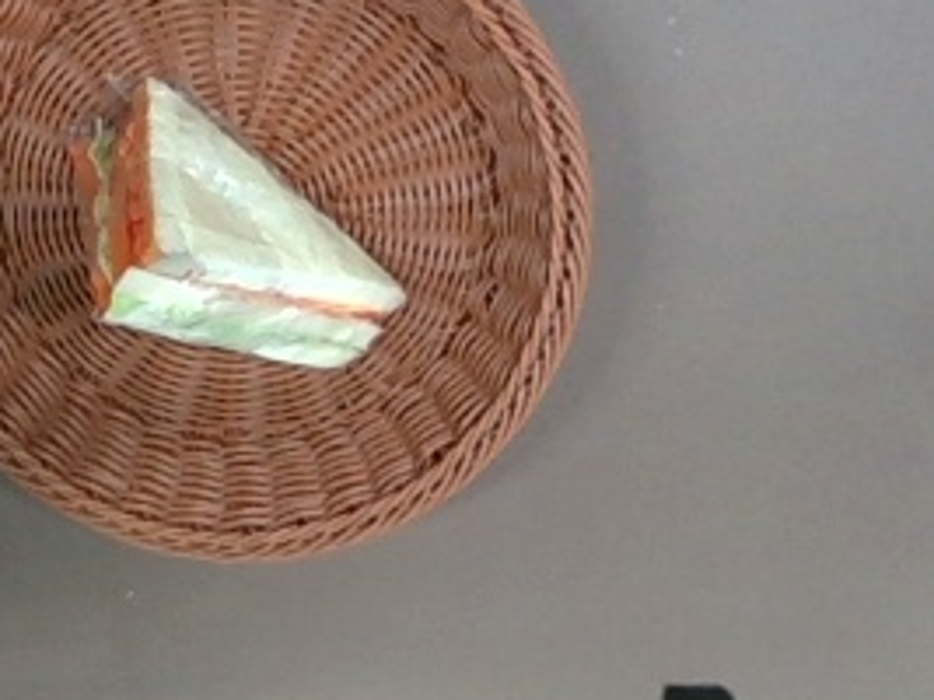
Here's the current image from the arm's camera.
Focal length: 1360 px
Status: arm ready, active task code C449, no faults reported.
Along whichever side is longest, how long is the sandwich at (243, 243)? (in centimeters) A rough figure will do. About 14 centimeters
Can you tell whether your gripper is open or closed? No, I can't tell.
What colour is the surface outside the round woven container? The surface is grey.
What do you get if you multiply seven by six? Seven multiplied by six is 42.
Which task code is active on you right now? The active task code is C449.
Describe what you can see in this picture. A wrapped triangular sandwich lies in a round brown wicker basket on a plain grey surface, with a small part of a black object at the bottom edge.
